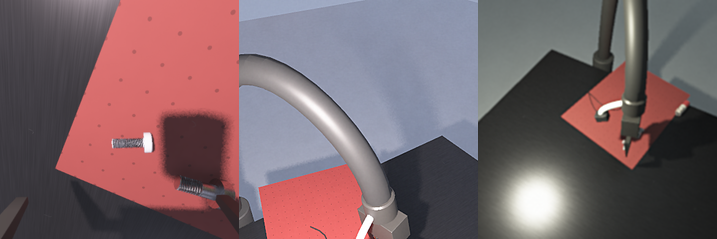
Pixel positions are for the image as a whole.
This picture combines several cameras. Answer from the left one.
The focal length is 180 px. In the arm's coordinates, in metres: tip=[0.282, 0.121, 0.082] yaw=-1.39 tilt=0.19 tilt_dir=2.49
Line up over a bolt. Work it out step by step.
Bolt: at (135, 143)
Spot straight below the gripper: (124, 148)
Gap right in the image ≈ 0.007 m
Gap up in the image ≈ 0.012 m
Image right, in the arm's axes = (cos(yaw), sin(yaw)) = (cos(-1.39), sin(-1.39)) = (0.180, -0.984)
Image up, in the arm's axes = (-sin(yaw), cos(yaw)) = (0.984, 0.180)
Move = gap right · image right + gap up · image up = 0.007 · (0.180, -0.984) + 0.012 · (0.984, 0.180) = (0.013, -0.005) m
Goal = tip + move = (0.282, 0.121) + (0.013, -0.005) = (0.295, 0.116) m
Distance to move = √(0.013² + (-0.005)²) = 0.014 m
Lined up before the move (within 0.02 m)? 0.014 < 0.02, so yes
